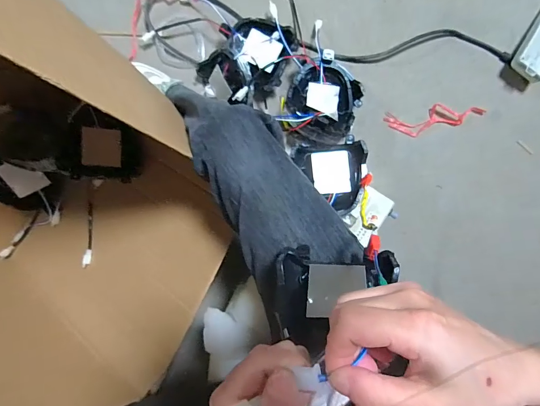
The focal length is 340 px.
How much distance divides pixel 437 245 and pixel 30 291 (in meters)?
0.912

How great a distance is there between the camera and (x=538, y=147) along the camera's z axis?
75.7 cm

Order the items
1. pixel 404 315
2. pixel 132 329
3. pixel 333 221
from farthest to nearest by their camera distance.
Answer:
1. pixel 132 329
2. pixel 333 221
3. pixel 404 315

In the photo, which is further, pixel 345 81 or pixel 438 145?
pixel 438 145

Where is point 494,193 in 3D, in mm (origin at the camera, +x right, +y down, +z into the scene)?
(559, -22, 790)

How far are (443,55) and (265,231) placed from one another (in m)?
0.636

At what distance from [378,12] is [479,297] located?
28.36 inches

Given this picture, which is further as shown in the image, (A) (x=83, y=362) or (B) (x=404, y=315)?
(A) (x=83, y=362)

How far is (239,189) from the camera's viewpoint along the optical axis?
1.329 feet

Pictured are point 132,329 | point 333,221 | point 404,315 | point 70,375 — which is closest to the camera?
point 404,315

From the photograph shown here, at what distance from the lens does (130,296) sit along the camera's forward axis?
0.728 m

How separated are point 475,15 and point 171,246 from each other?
0.852 metres

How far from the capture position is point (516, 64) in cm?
71.9

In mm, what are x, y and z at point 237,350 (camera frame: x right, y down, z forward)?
(-51, 243, 555)

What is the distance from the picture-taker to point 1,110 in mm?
718

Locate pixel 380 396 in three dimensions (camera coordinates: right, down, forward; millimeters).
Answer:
(51, 89, 147)

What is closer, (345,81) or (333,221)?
(333,221)

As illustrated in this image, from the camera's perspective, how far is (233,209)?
43.3 cm

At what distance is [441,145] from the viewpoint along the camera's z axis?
773mm

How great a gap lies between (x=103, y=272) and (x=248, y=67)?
0.518 m

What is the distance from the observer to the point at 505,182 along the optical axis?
0.786m

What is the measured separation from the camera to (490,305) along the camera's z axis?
783mm

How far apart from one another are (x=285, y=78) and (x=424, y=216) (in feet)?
1.503
